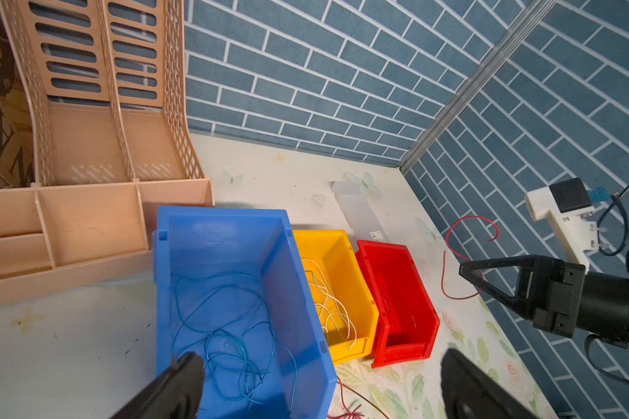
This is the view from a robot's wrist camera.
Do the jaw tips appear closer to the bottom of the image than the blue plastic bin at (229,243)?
Yes.
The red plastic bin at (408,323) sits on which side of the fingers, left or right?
I'd say right.
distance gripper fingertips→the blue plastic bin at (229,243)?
Roughly 27.3 centimetres.
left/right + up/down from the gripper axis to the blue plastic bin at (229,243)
The in-plane displacement from the gripper axis to the blue plastic bin at (229,243) amounts to 12.4 centimetres left and 9.8 centimetres down.
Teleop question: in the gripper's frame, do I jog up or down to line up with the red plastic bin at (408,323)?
For pointing at the red plastic bin at (408,323), the required vertical shift in the end effector's frame is down.
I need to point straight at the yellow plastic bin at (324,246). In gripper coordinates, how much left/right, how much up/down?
Move the gripper 0.8 centimetres right and 15.4 centimetres down.
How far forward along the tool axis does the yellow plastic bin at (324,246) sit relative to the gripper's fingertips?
Roughly 29.7 centimetres.
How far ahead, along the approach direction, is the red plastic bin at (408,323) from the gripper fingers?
The red plastic bin at (408,323): 24.9 centimetres.
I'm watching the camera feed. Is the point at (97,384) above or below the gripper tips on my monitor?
The point at (97,384) appears below the gripper tips in the shot.
